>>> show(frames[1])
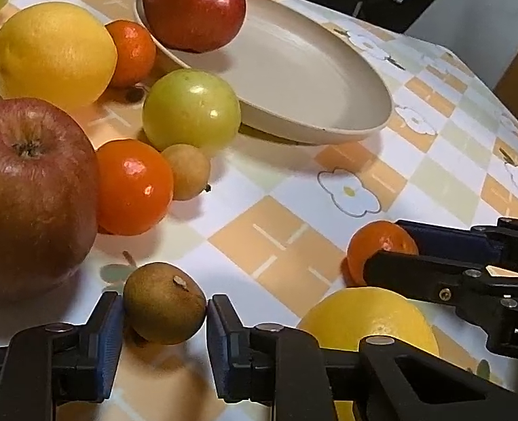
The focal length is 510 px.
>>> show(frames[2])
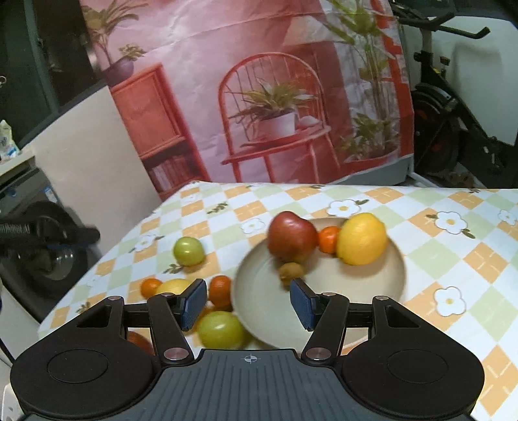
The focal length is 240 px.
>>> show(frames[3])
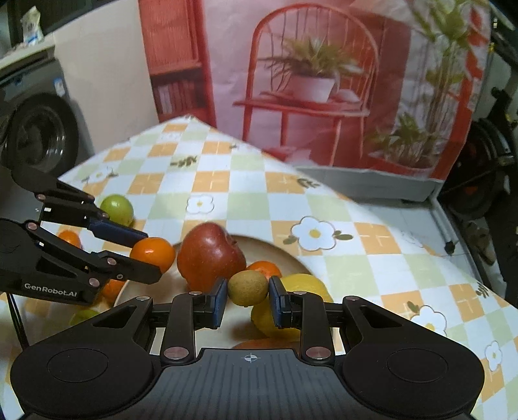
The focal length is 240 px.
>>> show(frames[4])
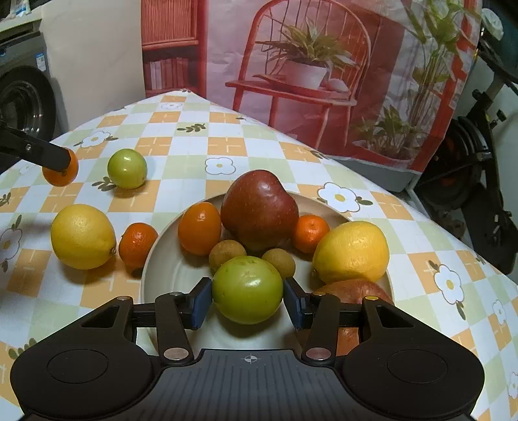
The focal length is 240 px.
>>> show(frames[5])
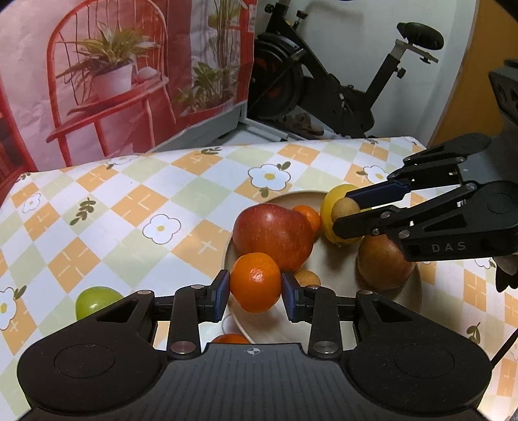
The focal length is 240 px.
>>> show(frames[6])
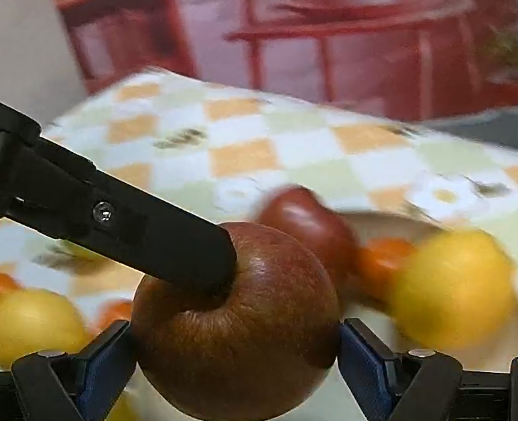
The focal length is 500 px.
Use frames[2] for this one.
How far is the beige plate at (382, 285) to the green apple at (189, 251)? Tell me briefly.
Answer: Looks like 26.4 cm.
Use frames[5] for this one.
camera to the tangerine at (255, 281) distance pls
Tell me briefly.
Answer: Maybe 14.6 cm.
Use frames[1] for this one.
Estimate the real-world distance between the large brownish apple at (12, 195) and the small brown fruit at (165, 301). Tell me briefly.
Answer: About 5.4 cm apart.
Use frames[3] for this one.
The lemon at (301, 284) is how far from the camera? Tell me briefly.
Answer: Depth: 17.3 cm.
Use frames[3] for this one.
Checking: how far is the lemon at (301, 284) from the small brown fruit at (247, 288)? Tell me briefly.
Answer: About 5.3 cm, straight-line.
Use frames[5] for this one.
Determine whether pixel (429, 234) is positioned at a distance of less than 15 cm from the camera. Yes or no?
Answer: yes
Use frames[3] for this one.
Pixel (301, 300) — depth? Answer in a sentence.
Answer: I'd estimate 9.9 cm.
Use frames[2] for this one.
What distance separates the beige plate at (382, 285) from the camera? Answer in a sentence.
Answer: The depth is 22.8 cm.
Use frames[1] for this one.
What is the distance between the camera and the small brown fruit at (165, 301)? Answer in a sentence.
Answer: It's 14.7 cm away.
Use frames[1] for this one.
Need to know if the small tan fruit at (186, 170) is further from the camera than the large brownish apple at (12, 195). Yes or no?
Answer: yes
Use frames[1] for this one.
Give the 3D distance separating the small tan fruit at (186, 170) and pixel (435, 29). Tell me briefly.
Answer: ~146.9 cm
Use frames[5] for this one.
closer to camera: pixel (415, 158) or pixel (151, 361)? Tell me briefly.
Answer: Going with pixel (151, 361).
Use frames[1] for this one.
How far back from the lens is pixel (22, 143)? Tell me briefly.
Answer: 14.0 cm, roughly.
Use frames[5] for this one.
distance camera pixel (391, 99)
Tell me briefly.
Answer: Looks like 105.1 cm.
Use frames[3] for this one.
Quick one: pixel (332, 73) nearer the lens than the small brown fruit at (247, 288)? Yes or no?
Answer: no
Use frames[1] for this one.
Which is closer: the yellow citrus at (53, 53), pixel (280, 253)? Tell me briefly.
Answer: Closer: the yellow citrus at (53, 53)
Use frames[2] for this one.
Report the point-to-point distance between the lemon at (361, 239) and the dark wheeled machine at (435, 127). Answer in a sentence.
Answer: The distance is about 112.8 cm.
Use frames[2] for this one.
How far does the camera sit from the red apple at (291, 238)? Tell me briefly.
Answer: 27.1 cm, roughly.
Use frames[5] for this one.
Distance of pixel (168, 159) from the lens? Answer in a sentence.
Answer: Its depth is about 33.5 cm.
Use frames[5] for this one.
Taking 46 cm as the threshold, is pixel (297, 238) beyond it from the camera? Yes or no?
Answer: no
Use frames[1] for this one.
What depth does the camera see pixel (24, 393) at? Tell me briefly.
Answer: About 7.4 cm from the camera.
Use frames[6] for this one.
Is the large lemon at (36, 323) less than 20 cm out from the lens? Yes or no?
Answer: no
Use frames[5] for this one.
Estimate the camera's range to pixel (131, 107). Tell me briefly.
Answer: 64.3 cm from the camera.
